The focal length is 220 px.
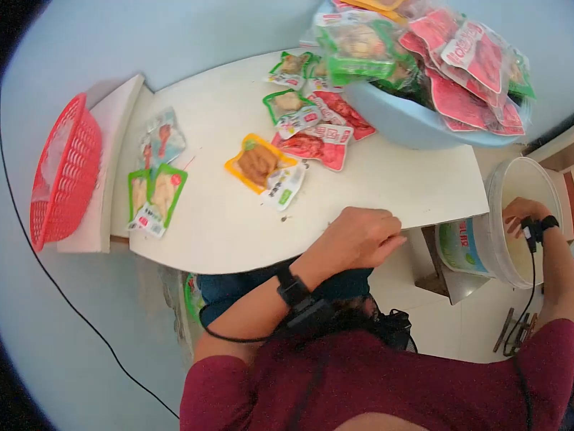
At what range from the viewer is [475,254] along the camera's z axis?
0.35 metres

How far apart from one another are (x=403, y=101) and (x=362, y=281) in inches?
15.34

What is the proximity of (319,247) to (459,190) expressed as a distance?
0.27 m

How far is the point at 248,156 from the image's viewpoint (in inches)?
14.42

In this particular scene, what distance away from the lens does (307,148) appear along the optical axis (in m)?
0.35

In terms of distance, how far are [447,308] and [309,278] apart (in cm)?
97.6

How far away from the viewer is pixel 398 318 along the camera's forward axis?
43.1 cm

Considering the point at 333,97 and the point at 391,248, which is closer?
the point at 391,248

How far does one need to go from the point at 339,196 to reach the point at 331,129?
4.54 inches

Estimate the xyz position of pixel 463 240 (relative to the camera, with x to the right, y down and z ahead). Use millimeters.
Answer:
(419, 65, 401)

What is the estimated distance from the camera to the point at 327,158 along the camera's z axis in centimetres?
34.3

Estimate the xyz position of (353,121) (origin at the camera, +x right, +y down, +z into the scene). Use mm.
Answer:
(113, -165, 350)

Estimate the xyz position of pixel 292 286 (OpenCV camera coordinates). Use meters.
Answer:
(0.006, 0.095, 0.287)

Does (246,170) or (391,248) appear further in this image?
(246,170)

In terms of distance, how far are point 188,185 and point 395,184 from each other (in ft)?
1.22

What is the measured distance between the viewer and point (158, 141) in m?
0.40

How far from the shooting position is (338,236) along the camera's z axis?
29.0 cm

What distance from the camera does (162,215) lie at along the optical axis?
38.6 cm

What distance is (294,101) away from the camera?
35.4 cm

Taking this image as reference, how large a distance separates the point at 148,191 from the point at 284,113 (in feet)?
1.03
